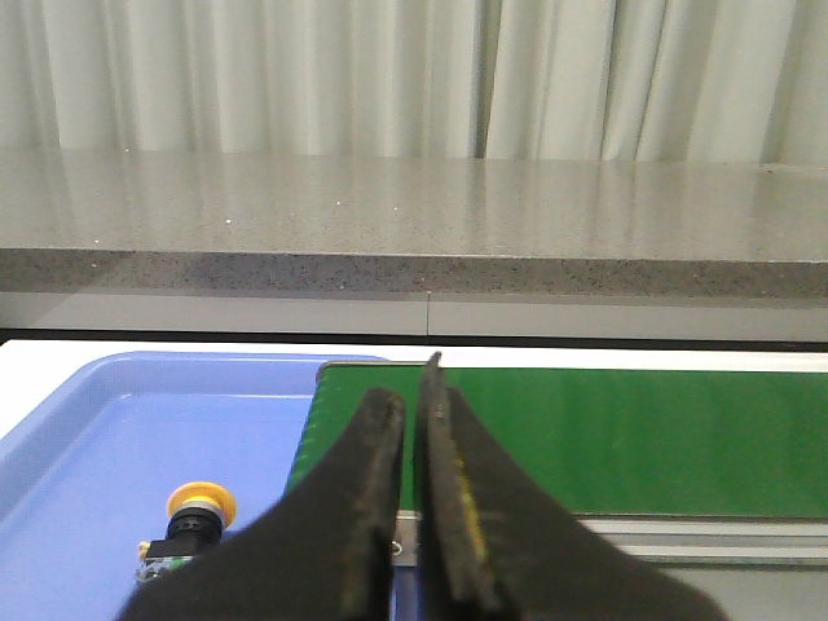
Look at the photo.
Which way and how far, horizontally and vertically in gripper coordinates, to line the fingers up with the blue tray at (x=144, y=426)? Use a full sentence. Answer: To line the gripper up with the blue tray at (x=144, y=426) in its own frame, it should move 20.0 centimeters left and 19.9 centimeters down.
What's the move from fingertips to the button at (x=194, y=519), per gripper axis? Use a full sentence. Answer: To bring the fingertips to the button at (x=194, y=519), the gripper must move 11.7 centimeters left, 17.2 centimeters down and 18.9 centimeters forward.
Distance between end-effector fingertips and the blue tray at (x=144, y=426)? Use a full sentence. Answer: Distance from the claw tips to the blue tray at (x=144, y=426) is estimated at 42.9 centimeters.
